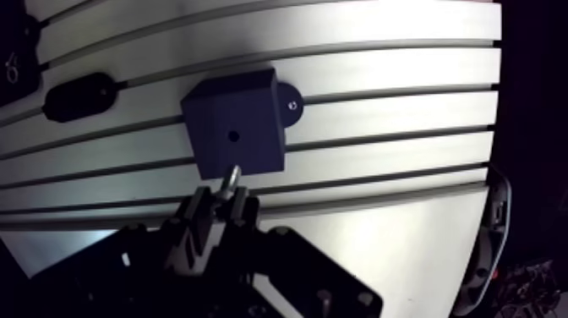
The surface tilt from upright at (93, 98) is 82°.
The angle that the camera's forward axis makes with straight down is 28°.
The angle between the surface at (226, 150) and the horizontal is 1°.
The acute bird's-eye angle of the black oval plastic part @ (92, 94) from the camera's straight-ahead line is 81°.
